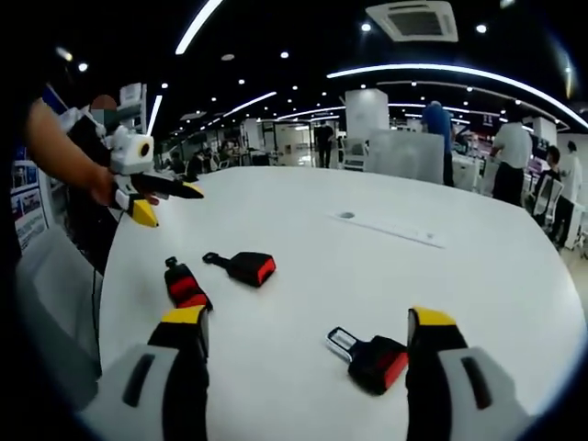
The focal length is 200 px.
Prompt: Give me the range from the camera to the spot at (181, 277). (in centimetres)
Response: 24.7

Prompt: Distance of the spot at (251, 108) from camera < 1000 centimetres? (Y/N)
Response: Y

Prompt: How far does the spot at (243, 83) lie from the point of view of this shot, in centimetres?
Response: 377.8

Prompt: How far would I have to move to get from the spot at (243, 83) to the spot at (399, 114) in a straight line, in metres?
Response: 4.973

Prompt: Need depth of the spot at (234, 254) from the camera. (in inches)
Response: 14.2

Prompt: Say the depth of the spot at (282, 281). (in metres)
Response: 0.282

